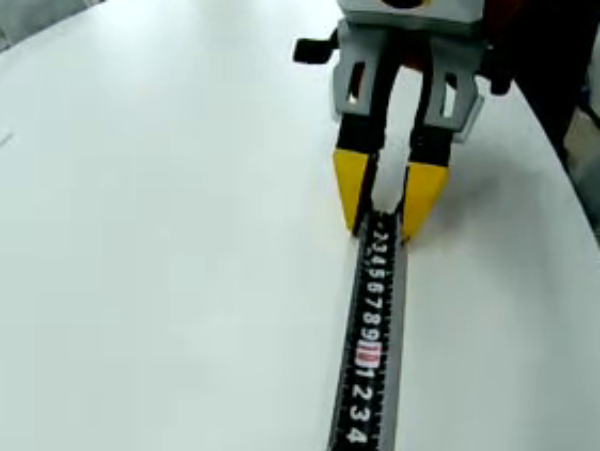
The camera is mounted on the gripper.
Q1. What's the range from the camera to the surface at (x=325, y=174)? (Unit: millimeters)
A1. 321 mm

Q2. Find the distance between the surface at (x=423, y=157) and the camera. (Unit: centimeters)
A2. 24.9 cm

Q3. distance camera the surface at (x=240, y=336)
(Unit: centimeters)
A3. 21.4 cm

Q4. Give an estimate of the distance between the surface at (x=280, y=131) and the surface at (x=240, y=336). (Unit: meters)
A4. 0.210 m

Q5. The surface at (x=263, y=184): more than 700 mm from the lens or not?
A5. No

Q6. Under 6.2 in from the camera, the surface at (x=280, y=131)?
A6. No

